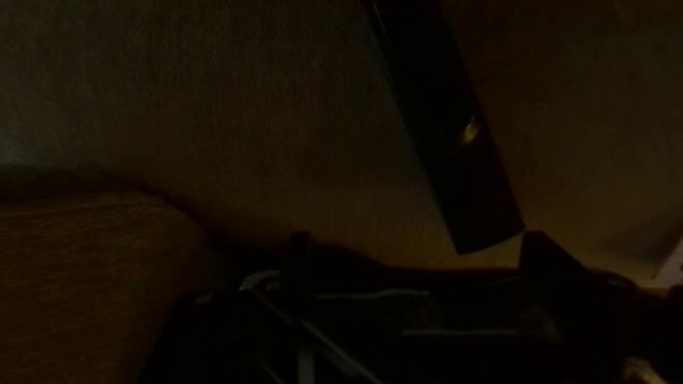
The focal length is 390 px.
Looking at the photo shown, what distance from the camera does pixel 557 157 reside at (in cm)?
28.7

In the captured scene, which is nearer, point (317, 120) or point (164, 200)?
point (317, 120)

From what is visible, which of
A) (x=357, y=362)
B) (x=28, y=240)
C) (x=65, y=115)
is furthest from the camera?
(x=65, y=115)

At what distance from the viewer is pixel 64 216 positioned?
9.98 inches

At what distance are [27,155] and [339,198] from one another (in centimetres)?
24.9

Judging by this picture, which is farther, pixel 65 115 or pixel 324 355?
pixel 65 115

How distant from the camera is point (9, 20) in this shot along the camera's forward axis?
29.3 cm

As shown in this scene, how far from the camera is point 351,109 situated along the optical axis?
285 mm

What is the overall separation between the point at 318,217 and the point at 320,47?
0.13 metres

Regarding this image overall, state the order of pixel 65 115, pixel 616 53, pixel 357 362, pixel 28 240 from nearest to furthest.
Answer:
pixel 357 362, pixel 28 240, pixel 616 53, pixel 65 115

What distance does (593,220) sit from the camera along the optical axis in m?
0.30

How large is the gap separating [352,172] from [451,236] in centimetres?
8.8

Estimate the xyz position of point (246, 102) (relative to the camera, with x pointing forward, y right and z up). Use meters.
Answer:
(0.288, -0.071, 0.068)

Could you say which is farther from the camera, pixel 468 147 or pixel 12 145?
pixel 12 145

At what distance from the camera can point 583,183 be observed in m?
0.29

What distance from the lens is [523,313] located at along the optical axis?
346 millimetres

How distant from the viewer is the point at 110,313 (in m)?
0.26

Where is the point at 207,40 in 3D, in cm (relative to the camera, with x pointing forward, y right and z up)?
(28.2, -9.8, 11.1)

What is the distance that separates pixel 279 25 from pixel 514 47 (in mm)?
165

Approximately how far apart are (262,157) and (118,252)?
4.72 inches

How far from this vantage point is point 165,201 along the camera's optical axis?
0.31 m

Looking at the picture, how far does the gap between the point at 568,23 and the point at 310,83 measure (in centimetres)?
18.4

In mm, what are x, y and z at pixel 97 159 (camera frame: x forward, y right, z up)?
(308, -193, 27)
